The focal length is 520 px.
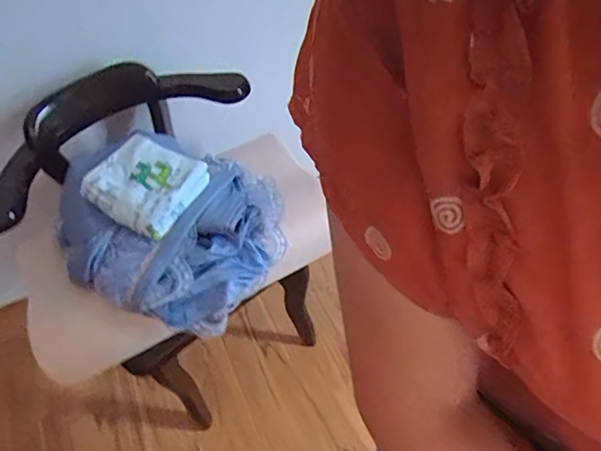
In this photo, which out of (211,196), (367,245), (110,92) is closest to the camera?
(367,245)

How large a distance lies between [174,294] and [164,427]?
24.73 inches

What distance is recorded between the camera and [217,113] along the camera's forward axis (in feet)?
4.46

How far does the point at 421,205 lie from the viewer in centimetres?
22.0

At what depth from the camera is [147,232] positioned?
93.5cm

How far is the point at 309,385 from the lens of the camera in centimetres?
144.5

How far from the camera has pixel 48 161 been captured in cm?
108.4

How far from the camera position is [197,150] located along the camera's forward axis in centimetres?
132.9

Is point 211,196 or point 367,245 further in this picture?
point 211,196

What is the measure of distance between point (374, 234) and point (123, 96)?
121.6 centimetres

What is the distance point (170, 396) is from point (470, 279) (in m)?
1.36

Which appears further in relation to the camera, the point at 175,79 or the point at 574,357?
the point at 175,79

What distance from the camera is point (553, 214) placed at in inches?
7.53

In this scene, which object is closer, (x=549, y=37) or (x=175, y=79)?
(x=549, y=37)

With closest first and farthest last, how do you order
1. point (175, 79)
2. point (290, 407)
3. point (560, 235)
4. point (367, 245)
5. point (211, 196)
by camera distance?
point (560, 235), point (367, 245), point (211, 196), point (175, 79), point (290, 407)

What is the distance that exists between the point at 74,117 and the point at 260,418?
886 millimetres

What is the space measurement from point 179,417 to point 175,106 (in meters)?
0.81

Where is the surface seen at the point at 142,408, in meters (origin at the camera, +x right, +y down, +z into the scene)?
(-0.429, 0.494, 1.417)

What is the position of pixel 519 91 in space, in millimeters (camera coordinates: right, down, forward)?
(75, -46, 179)

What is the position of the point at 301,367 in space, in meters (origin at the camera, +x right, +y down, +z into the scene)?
(0.004, 0.399, 1.471)

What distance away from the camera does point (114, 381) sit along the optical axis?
143.9cm

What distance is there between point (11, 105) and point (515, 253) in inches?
40.66

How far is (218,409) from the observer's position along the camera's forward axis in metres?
1.40
